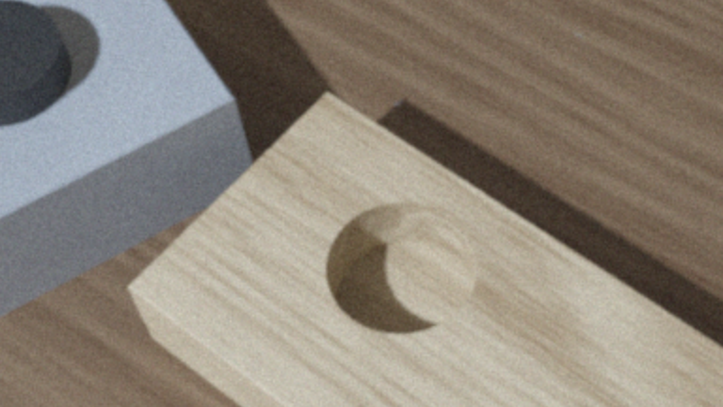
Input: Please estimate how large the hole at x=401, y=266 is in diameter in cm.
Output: 3.1cm
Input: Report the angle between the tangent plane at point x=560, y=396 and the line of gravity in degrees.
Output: 90°
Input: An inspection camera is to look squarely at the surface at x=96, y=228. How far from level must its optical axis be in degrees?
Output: 0°
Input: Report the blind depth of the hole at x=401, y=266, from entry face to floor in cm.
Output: 1.7cm
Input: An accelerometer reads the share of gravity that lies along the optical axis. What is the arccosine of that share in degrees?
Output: 33°
